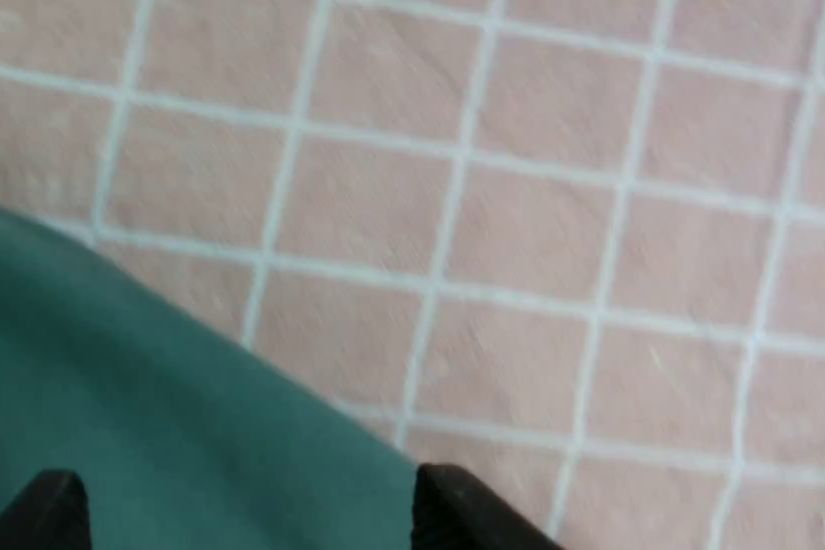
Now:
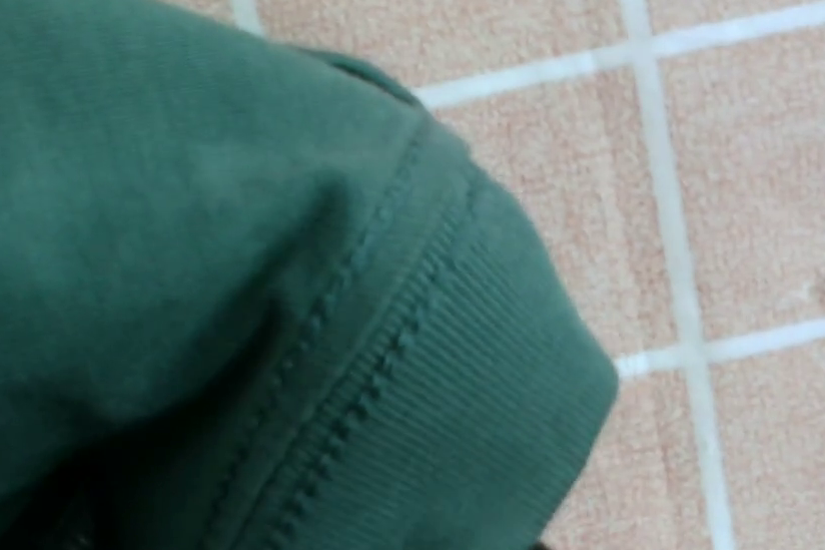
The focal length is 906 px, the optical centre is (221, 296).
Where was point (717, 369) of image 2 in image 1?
out of view
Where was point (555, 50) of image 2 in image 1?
out of view
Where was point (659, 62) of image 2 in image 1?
out of view
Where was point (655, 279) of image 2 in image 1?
out of view
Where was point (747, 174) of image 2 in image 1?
out of view
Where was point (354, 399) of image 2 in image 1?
out of view
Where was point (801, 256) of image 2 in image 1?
out of view
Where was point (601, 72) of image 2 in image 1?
out of view
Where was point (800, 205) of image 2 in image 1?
out of view
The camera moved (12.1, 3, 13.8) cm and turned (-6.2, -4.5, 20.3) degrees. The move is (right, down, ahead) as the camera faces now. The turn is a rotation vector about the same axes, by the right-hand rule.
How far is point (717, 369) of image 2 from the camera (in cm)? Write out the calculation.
Match in image 1: out of view, so can't triangulate
Depth by eye ≈ 11.2 cm
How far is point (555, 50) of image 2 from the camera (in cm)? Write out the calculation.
Match in image 1: out of view, so can't triangulate
Depth by eye ≈ 10.8 cm
